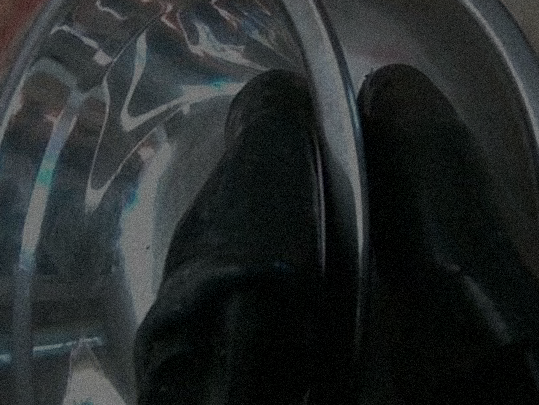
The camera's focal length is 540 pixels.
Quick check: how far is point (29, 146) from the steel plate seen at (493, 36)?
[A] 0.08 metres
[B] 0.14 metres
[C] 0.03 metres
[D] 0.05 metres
[B]

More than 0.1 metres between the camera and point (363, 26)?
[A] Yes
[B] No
[A]

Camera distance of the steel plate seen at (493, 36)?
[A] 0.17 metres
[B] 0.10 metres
[B]

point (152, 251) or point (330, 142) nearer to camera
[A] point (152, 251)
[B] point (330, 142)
[B]

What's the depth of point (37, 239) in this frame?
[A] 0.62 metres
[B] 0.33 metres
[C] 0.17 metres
[C]

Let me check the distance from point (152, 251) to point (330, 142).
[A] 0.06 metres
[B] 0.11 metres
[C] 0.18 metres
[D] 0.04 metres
[B]

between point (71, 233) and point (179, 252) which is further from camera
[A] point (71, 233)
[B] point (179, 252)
[A]

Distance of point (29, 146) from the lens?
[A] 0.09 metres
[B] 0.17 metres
[B]

